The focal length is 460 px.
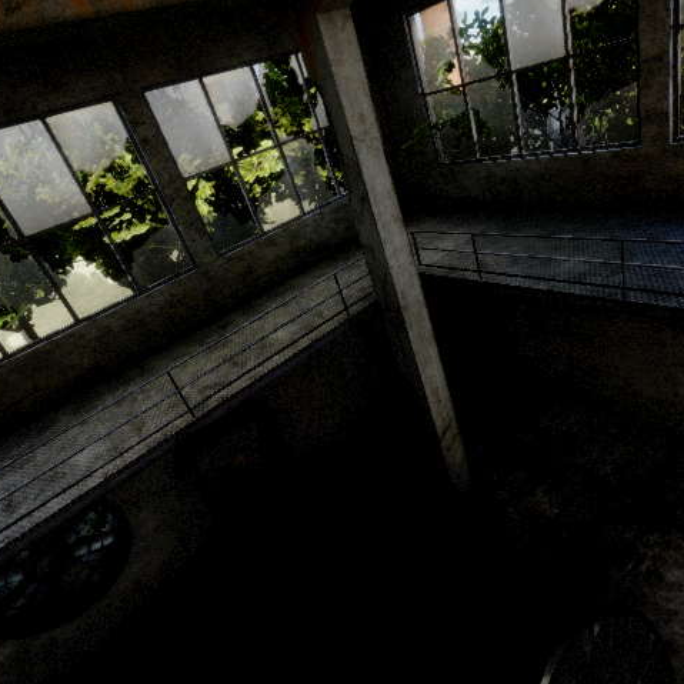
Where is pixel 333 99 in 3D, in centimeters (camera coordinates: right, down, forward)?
(-8, -276, 506)

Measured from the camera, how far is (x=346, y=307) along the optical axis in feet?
20.7

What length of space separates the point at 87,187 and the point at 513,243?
967 centimetres

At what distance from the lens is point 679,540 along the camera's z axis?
6.35 m

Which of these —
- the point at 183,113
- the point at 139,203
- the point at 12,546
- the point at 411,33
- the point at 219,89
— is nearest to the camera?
the point at 12,546

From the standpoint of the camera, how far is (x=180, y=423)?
538cm

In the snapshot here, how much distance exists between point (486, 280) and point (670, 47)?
3.47 m

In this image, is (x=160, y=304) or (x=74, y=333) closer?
(x=74, y=333)

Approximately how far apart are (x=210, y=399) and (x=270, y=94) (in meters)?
17.1

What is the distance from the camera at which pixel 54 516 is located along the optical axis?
4723mm

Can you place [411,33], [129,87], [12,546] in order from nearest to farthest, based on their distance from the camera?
[12,546]
[129,87]
[411,33]

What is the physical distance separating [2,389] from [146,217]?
6426 mm

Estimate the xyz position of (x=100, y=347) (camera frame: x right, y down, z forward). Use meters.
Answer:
(-3.51, 0.06, 6.94)

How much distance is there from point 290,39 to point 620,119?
6.72 meters

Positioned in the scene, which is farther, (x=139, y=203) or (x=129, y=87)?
(x=139, y=203)

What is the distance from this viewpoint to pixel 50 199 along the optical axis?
36.5 ft

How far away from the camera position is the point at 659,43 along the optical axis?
5.13m

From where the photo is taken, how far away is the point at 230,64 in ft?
23.2

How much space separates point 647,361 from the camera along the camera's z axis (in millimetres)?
7500

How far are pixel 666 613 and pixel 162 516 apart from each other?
7.52m

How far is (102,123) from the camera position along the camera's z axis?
13.6 metres

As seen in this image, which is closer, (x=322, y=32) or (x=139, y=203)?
(x=322, y=32)

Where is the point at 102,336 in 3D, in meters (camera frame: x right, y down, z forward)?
(-3.48, -0.11, 6.91)
